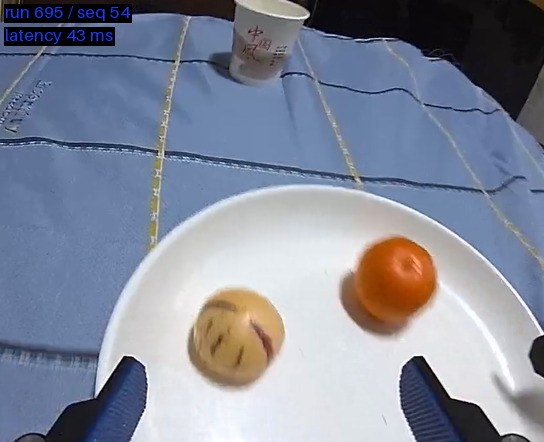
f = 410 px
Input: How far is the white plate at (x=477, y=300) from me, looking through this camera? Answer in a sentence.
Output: The camera sees the white plate at (x=477, y=300) at a depth of 9.6 inches.
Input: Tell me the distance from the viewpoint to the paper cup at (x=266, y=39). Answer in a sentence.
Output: The paper cup at (x=266, y=39) sits 14.4 inches from the camera.
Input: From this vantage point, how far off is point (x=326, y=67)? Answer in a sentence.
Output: From the lens, point (x=326, y=67) is about 18.9 inches away.
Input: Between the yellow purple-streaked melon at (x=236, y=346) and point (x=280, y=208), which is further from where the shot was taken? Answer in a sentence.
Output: Checking point (x=280, y=208) against the yellow purple-streaked melon at (x=236, y=346), the farther from the camera turns out to be point (x=280, y=208).
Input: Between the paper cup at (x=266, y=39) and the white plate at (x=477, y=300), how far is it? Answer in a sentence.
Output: A string stretched from the white plate at (x=477, y=300) to the paper cup at (x=266, y=39) would measure 11.5 inches.
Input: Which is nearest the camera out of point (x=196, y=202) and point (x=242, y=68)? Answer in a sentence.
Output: Comparing how far point (x=196, y=202) and point (x=242, y=68) are from the camera, the nearer is point (x=196, y=202).
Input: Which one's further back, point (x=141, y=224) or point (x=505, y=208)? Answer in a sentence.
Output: Between point (x=141, y=224) and point (x=505, y=208), the greater distance from the camera belongs to point (x=505, y=208).
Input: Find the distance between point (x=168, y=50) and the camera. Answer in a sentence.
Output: The camera sees point (x=168, y=50) at a depth of 16.5 inches.
